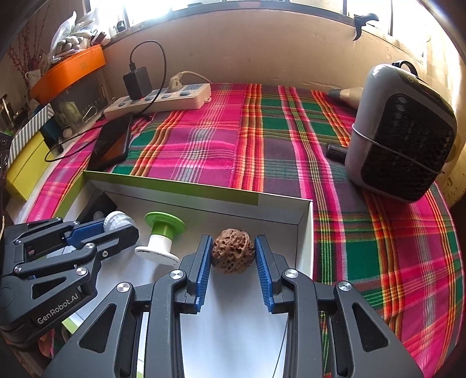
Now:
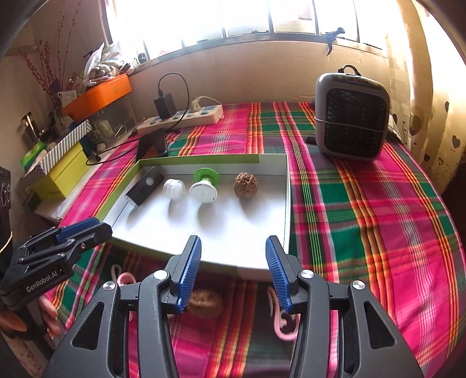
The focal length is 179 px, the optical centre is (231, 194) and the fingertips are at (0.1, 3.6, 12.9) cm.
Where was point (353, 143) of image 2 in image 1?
[397, 179]
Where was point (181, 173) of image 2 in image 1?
[136, 196]
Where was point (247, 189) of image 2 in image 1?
[235, 266]
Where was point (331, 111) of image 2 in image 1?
[384, 128]
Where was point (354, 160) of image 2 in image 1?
[389, 198]
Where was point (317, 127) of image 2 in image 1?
[354, 143]
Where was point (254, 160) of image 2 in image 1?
[250, 199]
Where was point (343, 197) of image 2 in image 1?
[373, 267]
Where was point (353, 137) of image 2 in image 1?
[400, 171]
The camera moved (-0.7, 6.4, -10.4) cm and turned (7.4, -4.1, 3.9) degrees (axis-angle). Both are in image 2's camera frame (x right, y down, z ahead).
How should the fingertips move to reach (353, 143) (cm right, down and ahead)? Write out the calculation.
Match in image 1: (397, 179)
Lens distortion: too large to triangulate
Depth ≈ 21.0 cm
Right of the camera ≈ 17.7 cm
Down from the camera ≈ -7.5 cm
From the fingertips = (right, down, depth) - fingertips = (17.7, -7.5, 21.0) - (0.1, 3.6, 12.9) = (17.6, -11.1, 8.1) cm
If I closed now, would that point be between the fingertips? no
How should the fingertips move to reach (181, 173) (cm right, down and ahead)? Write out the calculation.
Match in image 1: (136, 196)
Lens distortion: noticeable, but triangulation still works here
Corrected for the turn = (136, 196) rotated by (-7.4, 4.1, -3.9) degrees = (152, 225)
Disparity in y = 225 - 173 = 52 px
Pixels from centre = 225 - 194 = 31 px
Depth = (focal length · move down - pixels from centre · move ahead) / disparity = (179 · 6.4 - 31 · (-10.4)) / 52 = (1145.6 - (-322.4)) / 52 = 1468 / 52 = 28.2 cm
Right of the camera ≈ -8.3 cm
Down from the camera ≈ -3.6 cm
From the fingertips = (right, down, depth) - fingertips = (-8.3, -3.6, 28.2) - (0.1, 3.6, 12.9) = (-8.4, -7.2, 15.3) cm
If I closed now, would that point be between the fingertips? no
